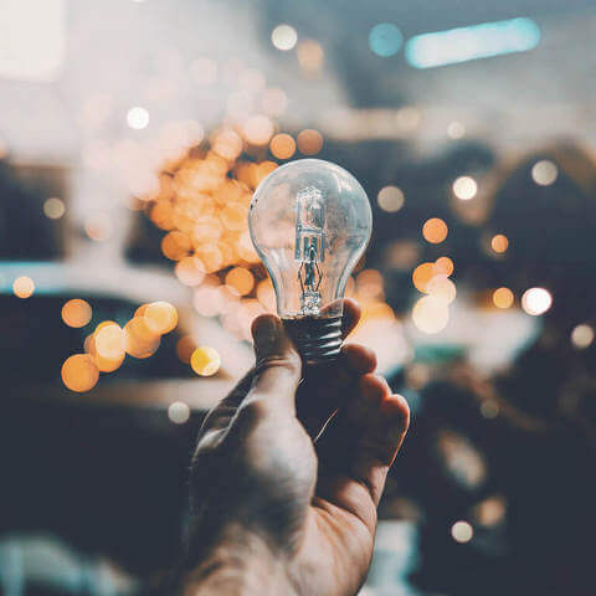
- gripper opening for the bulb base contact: 0.024 meters
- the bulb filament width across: 0.014 meters
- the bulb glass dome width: 0.058 meters
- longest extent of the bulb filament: 0.064 meters
